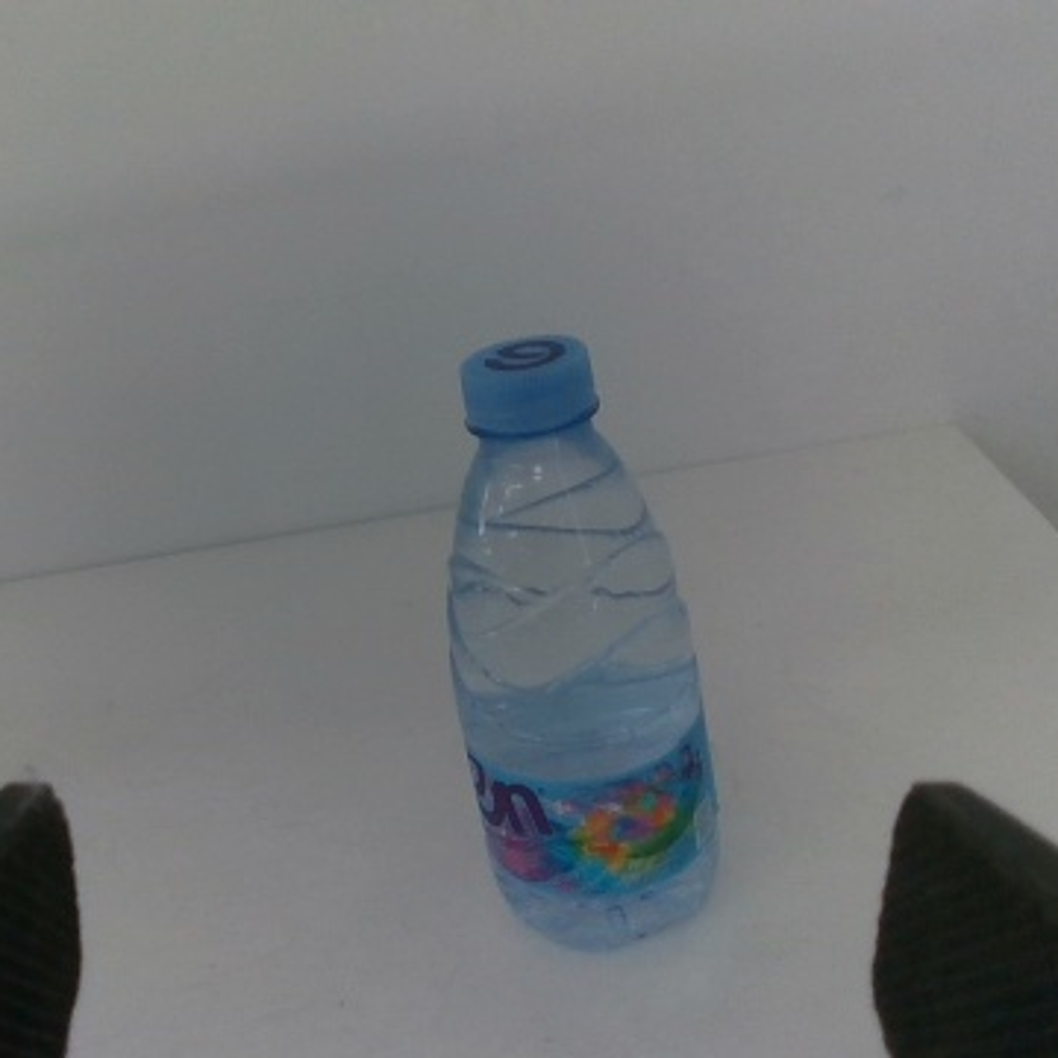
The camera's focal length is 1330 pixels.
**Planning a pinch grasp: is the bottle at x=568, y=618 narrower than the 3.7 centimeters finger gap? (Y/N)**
N

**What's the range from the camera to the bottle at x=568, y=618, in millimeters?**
I'd estimate 329 millimeters.

